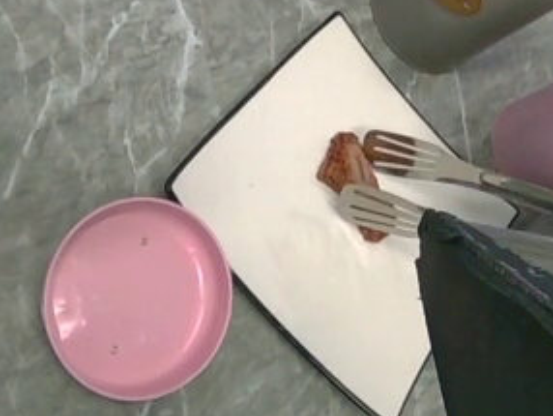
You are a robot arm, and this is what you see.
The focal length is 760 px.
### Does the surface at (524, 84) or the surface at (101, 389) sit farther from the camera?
The surface at (524, 84)

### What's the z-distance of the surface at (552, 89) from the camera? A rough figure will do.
24 inches

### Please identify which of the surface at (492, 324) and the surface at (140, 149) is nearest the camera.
The surface at (492, 324)

